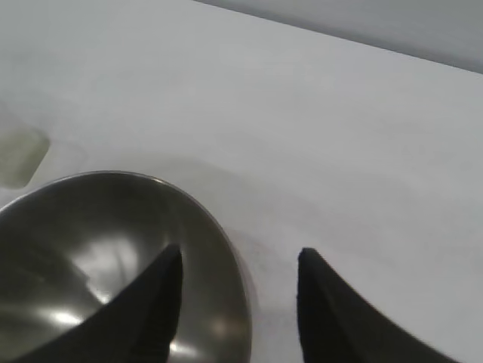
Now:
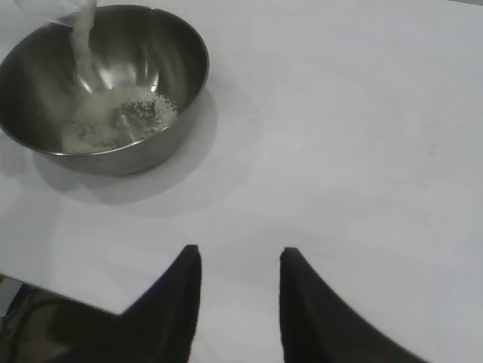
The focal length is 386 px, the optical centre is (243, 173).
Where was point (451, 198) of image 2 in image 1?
out of view
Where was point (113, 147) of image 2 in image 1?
out of view
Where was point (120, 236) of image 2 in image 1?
out of view
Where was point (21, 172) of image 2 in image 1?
out of view
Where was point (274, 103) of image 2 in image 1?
hidden
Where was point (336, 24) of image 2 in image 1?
[435, 186]
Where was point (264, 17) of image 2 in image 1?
[325, 161]
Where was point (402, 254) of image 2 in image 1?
out of view
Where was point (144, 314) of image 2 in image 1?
on the gripper
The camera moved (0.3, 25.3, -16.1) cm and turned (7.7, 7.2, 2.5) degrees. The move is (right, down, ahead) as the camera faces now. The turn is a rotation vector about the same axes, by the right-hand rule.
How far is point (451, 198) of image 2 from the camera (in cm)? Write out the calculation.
Match in image 1: out of view, so can't triangulate
Depth ≈ 36.5 cm
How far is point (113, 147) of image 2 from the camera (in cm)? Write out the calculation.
Match in image 1: out of view, so can't triangulate
Depth ≈ 40.5 cm
